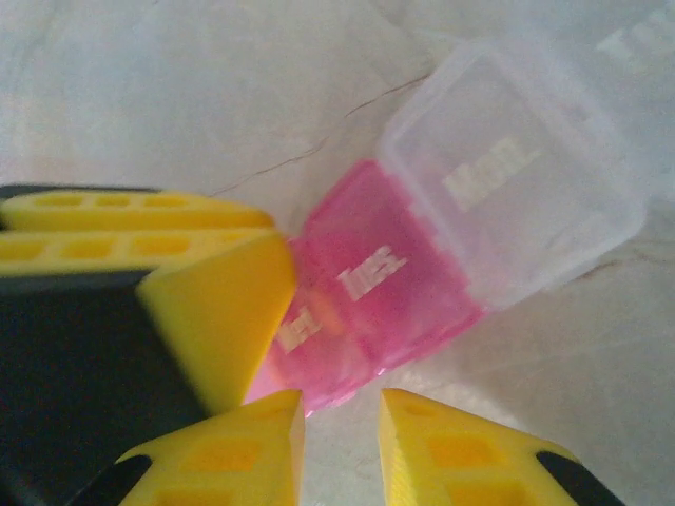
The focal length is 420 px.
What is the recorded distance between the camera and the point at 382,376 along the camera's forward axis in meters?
0.117

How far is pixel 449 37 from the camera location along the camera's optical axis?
0.090 m

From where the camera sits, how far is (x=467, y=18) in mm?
87

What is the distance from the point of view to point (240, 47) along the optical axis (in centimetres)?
13.4

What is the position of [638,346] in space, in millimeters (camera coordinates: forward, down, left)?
(77, 17, -57)

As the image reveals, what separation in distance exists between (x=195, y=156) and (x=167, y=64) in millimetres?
40

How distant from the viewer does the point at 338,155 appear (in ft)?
0.378

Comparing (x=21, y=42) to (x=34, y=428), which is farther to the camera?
(x=21, y=42)

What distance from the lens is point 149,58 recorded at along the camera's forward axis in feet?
0.563

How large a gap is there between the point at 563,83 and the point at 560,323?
4.7cm

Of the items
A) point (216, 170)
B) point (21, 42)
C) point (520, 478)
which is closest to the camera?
point (520, 478)

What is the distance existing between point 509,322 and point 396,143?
0.050 metres

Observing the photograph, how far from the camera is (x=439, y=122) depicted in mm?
95

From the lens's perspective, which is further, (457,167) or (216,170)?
(216,170)

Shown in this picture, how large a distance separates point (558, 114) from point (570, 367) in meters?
0.051

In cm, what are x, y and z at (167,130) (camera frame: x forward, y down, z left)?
(17.1, -5.1, 6.8)

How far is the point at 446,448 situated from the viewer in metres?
0.070
